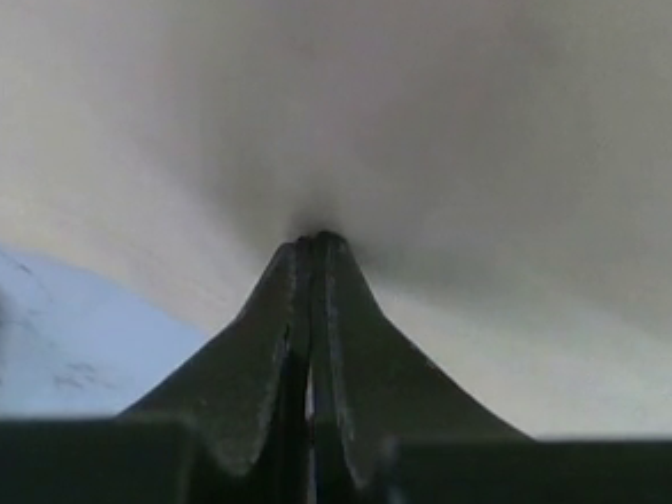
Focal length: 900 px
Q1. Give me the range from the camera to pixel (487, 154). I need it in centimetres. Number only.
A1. 11.9

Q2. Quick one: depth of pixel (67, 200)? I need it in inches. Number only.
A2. 7.2

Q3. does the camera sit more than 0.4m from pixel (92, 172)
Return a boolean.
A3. False

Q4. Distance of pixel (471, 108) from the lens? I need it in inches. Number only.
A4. 4.5

